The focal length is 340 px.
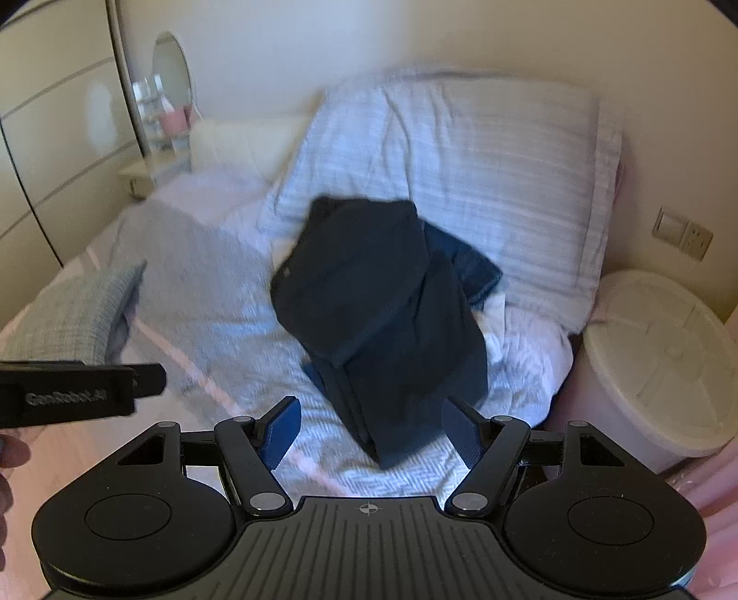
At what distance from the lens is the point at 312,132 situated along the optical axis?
735mm

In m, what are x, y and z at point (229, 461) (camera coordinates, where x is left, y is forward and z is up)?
(0.032, 0.073, -0.034)

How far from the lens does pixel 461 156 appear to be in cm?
60.9

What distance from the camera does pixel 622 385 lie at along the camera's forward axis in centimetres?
49.6

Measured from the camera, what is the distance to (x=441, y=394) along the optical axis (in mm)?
438

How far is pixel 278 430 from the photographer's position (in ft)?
0.337

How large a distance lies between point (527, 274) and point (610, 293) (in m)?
0.274

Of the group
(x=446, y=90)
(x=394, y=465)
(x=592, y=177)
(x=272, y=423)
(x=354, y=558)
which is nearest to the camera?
(x=354, y=558)

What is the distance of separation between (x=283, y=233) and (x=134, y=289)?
44.5cm

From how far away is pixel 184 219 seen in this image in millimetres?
835

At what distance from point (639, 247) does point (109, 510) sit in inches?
41.02

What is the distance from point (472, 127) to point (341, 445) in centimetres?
63.9

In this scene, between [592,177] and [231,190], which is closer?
[592,177]

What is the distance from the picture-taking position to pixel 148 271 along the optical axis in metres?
0.780

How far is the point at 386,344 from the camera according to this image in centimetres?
49.6

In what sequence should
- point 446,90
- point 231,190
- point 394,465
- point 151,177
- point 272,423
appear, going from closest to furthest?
1. point 272,423
2. point 394,465
3. point 446,90
4. point 231,190
5. point 151,177

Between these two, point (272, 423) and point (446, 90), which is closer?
point (272, 423)

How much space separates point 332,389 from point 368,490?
169 millimetres

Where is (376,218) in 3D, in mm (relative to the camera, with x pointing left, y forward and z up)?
(-20, 506, 152)

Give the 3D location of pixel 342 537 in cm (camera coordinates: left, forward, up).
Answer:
(0.4, 5.0, -3.7)

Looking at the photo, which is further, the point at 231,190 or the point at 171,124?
the point at 171,124

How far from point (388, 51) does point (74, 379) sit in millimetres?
1023

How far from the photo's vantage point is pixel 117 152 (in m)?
1.553
